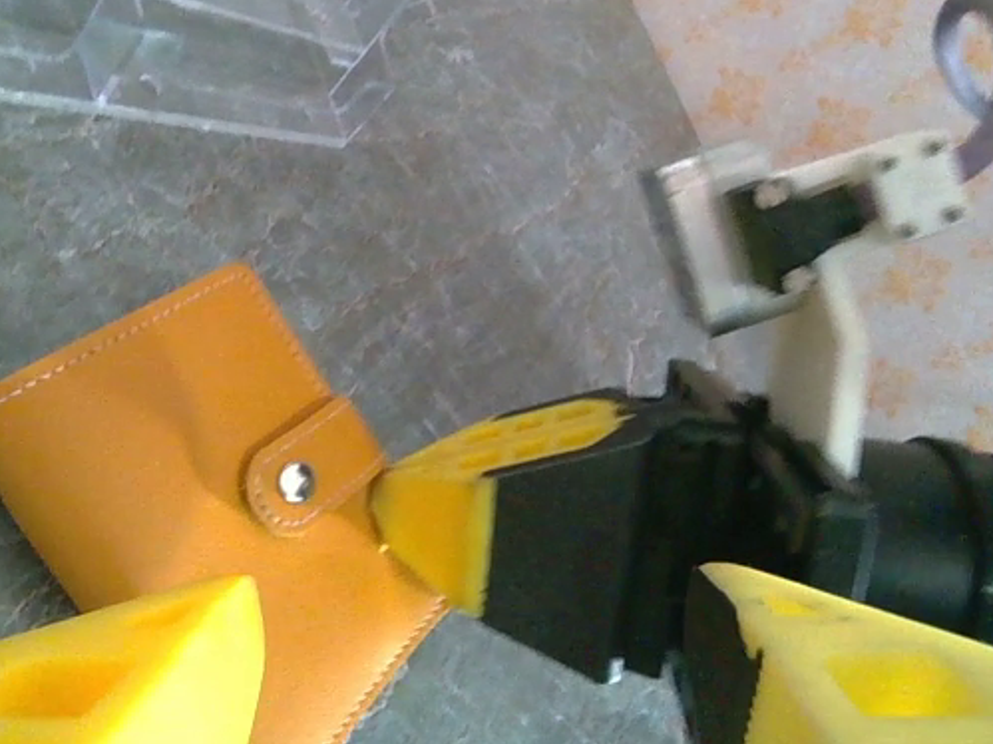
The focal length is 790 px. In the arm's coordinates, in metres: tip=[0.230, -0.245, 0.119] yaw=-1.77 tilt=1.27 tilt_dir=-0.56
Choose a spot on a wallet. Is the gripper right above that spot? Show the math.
Wallet: at (176, 448)
Spot straight below the gripper: (62, 723)
Offset right in the picture ≈ -0.004 m
Offset up in the picture ≈ 0.049 m
Picture right, in the arm's axes = (cos(yaw), sin(yaw)) = (cos(-1.77), sin(-1.77)) = (-0.198, -0.980)
Picture up, in the arm's axes = (-sin(yaw), cos(yaw)) = (0.980, -0.198)
Move = offset right · picture right + offset up · picture up = -0.004 · (-0.198, -0.980) + 0.049 · (0.980, -0.198) = (0.049, -0.006) m
Target = tip + move = (0.230, -0.245) + (0.049, -0.006) = (0.279, -0.251) m
Length of the move = √(0.049² + (-0.006)²) = 0.049 m
Lined up (within 0.02 m)? 0.049 ≥ 0.02, so no
